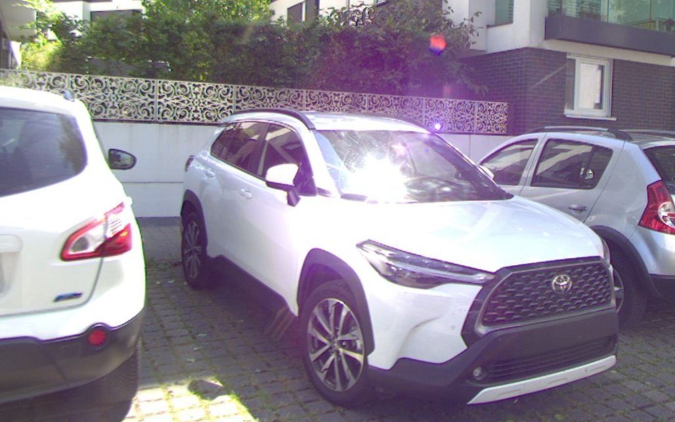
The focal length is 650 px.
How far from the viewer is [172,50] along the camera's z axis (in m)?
10.1

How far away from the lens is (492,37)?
515 inches

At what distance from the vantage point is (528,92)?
12.4 meters

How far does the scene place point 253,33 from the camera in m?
10.2

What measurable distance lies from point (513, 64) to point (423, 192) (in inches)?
372

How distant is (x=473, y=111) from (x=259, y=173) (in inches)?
408

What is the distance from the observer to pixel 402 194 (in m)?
4.04

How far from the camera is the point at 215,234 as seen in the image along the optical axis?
17.8ft

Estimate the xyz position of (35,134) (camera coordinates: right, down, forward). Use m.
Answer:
(-1.35, -0.34, 3.07)

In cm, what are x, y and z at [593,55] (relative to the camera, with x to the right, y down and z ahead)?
(550, -319, 1319)

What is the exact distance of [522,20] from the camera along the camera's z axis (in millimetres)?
12176

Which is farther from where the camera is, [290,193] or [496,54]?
[496,54]

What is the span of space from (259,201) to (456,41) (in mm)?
9310

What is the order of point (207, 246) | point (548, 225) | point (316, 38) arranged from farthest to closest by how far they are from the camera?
point (316, 38) → point (207, 246) → point (548, 225)

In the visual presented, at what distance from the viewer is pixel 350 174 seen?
13.5 ft

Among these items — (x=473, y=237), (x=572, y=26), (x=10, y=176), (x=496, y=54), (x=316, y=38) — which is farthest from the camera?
(x=496, y=54)

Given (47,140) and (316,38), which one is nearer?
(47,140)

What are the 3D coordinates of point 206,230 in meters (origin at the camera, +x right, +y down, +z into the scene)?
(-1.07, 0.15, 5.54)

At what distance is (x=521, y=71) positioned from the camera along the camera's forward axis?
12.4 metres

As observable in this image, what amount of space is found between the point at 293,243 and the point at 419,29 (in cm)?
849

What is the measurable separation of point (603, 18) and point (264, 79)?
6.97 meters

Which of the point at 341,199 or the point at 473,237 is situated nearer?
the point at 473,237

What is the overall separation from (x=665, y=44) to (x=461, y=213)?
473 inches
